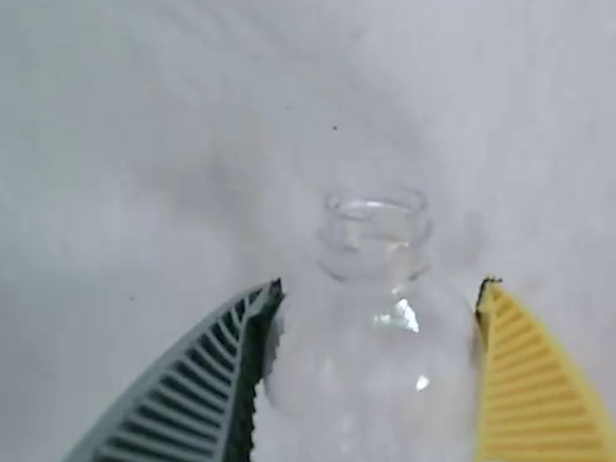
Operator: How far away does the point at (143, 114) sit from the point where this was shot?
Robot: about 13.8 centimetres
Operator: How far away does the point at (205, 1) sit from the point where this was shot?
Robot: about 13.2 centimetres
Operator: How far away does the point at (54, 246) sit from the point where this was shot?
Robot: about 14.5 centimetres
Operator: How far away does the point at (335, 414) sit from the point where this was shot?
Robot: about 14.9 centimetres
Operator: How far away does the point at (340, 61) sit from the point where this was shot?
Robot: about 13.3 centimetres
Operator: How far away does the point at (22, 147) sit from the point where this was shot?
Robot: about 14.1 centimetres
